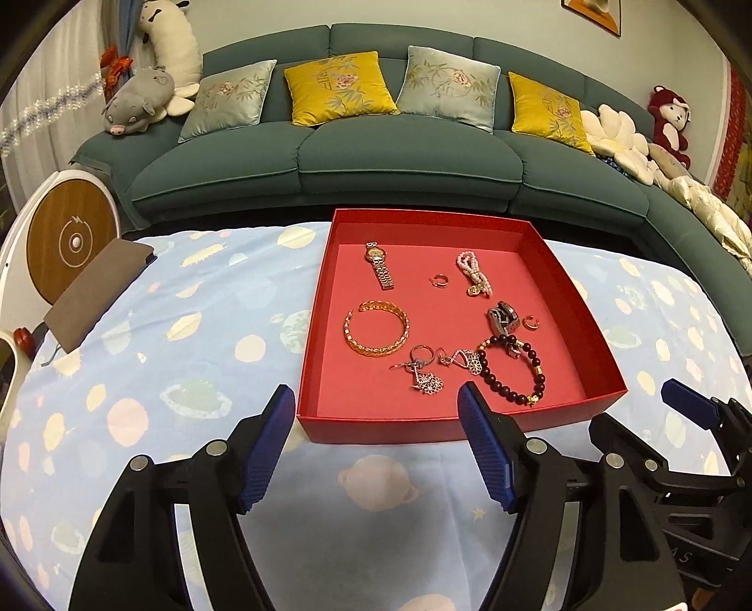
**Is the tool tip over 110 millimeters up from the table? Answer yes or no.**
no

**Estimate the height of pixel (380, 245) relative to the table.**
0 millimeters

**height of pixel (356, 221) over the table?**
31 millimeters

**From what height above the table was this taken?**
201 millimeters

